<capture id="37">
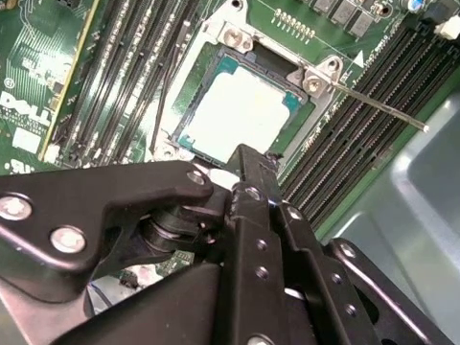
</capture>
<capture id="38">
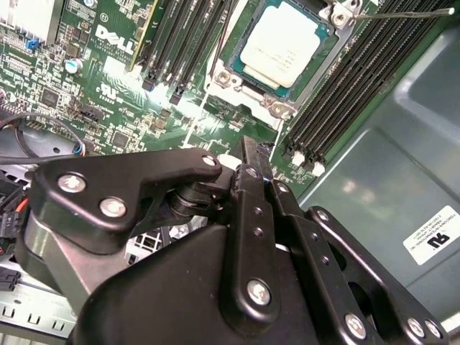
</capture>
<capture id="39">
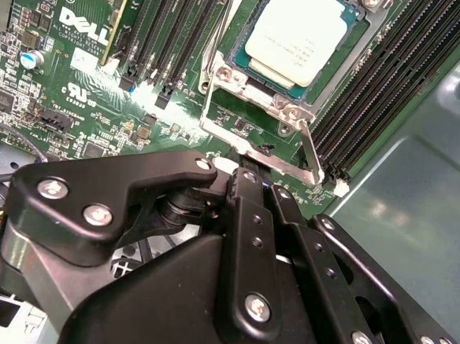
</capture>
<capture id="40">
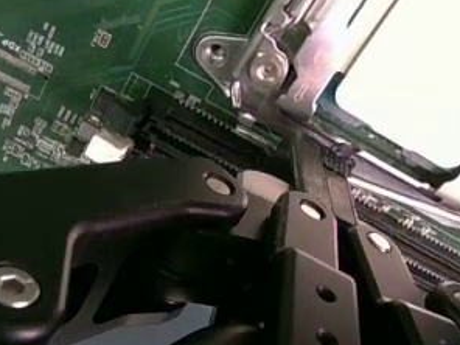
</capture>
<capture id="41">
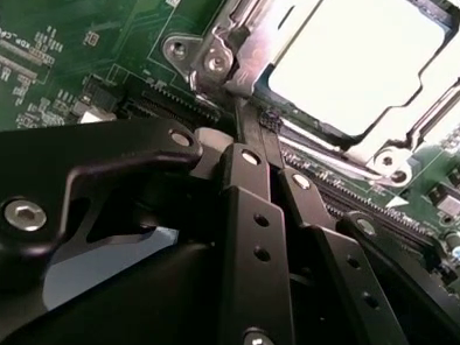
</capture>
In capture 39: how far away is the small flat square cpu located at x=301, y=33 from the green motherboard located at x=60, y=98 5.6 inches
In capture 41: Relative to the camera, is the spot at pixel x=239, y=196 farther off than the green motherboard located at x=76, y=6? No
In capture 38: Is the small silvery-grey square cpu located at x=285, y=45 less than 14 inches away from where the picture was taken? Yes
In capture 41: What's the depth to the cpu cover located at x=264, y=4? 5.3 inches
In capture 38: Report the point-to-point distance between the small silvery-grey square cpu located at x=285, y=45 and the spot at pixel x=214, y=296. 6.7 inches
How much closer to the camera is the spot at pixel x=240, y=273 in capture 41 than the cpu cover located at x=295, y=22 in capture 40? 2.6 inches
